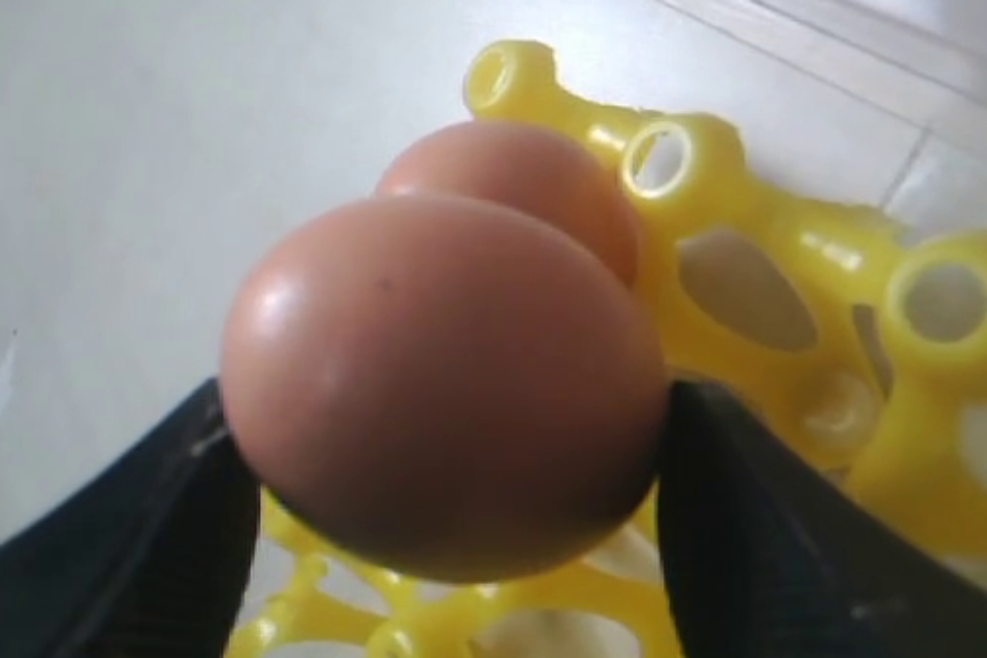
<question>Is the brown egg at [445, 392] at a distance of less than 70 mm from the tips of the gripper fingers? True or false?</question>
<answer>true</answer>
